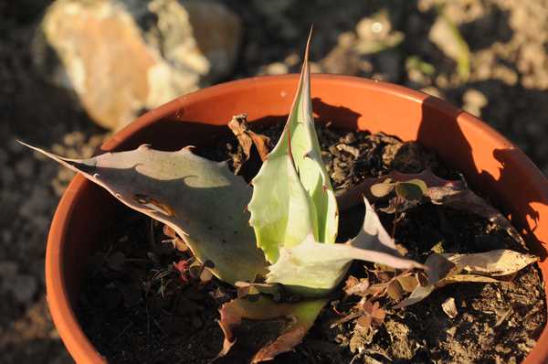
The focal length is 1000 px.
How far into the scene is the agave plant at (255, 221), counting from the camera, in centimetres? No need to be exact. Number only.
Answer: 37
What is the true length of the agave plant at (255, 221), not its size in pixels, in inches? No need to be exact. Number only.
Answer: 7
